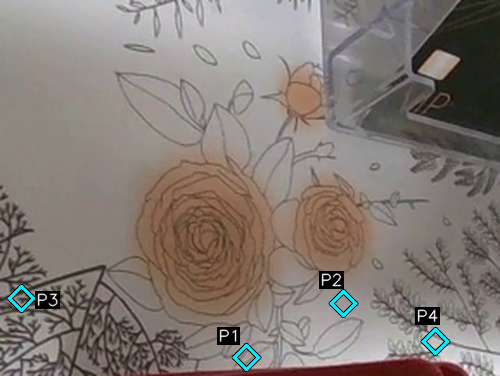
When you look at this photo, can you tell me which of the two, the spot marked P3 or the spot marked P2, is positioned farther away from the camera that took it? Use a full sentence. Of the spot marked P3 and the spot marked P2, the more distant from the viewpoint is the spot marked P2.
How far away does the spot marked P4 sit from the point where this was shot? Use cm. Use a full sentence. The camera is separated from the spot marked P4 by 21.0 cm.
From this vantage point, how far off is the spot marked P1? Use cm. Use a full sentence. The spot marked P1 appears at a camera distance of 16.7 cm.
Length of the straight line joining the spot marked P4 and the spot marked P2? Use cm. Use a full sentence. In the real scene, the spot marked P4 and the spot marked P2 are separated by 4.1 cm, point to point.
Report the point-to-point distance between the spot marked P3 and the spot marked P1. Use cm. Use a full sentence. Going straight from the spot marked P3 to the spot marked P1 covers 5.8 cm.
